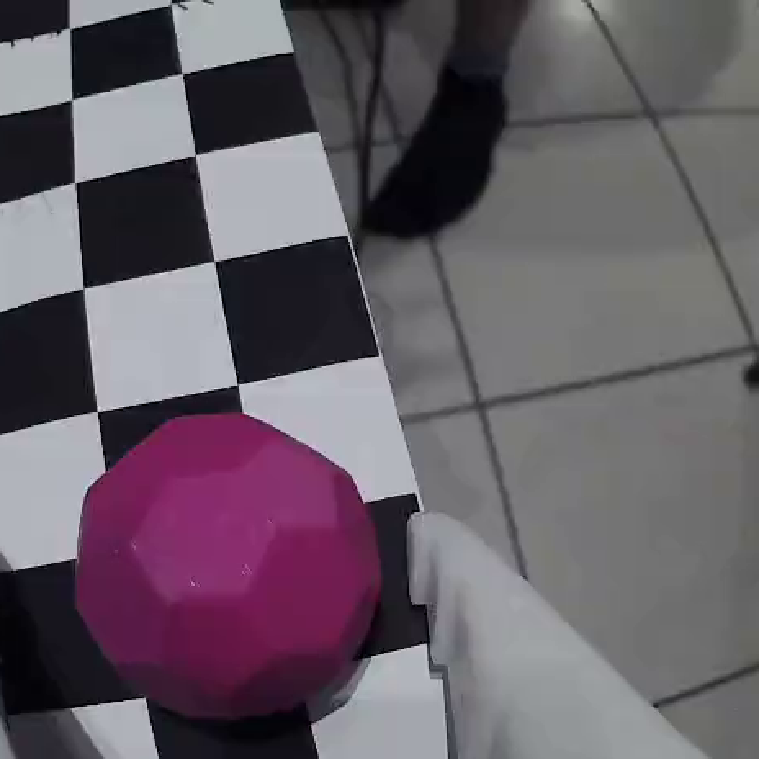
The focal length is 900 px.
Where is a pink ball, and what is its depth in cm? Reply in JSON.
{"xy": [228, 556], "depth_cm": 8.3}
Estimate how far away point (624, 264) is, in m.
0.944
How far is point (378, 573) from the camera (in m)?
0.094
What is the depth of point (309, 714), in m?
0.106
